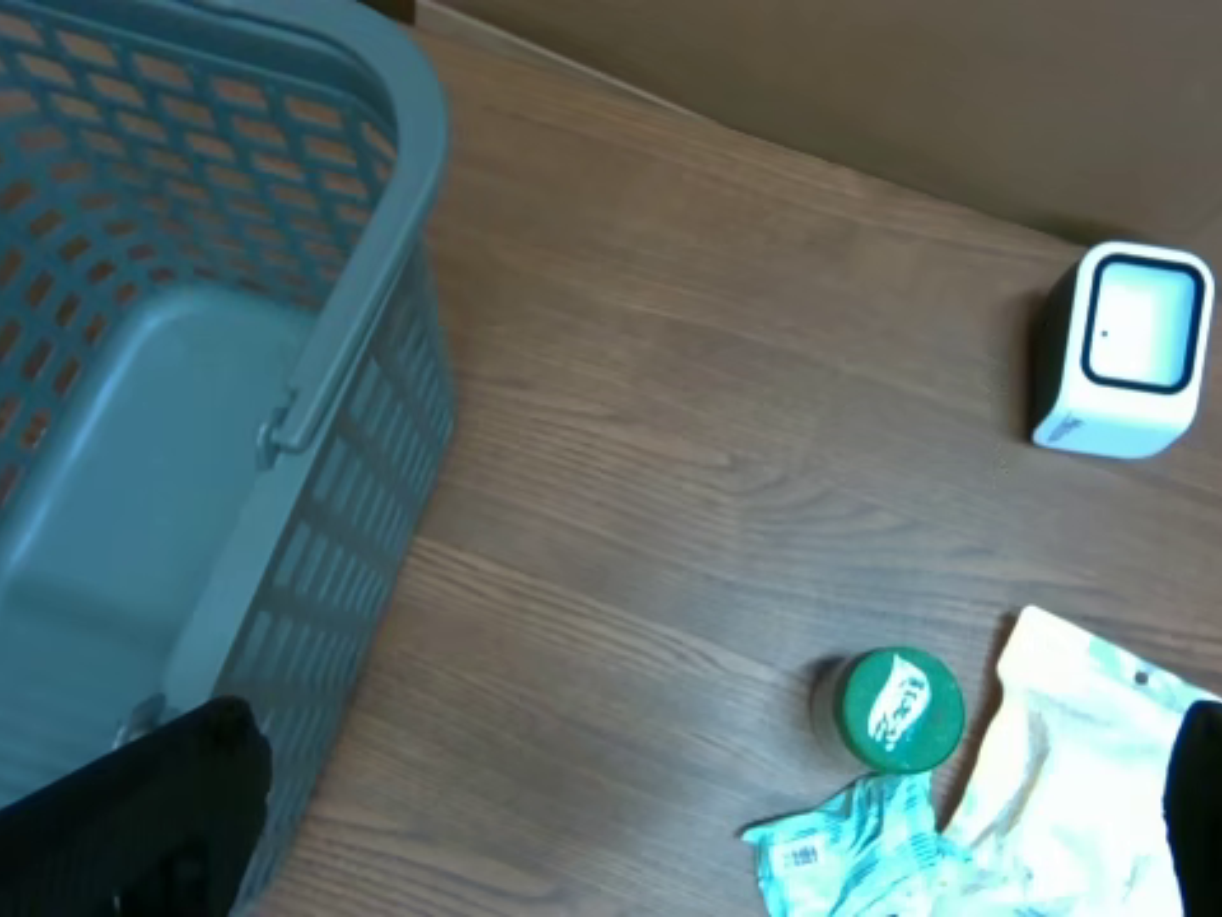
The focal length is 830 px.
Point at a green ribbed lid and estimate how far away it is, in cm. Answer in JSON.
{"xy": [899, 701], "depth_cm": 43.5}
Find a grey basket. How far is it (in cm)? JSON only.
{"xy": [159, 370], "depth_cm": 53.7}
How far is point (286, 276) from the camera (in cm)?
50.8
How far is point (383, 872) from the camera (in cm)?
47.4
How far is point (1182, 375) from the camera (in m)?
0.523
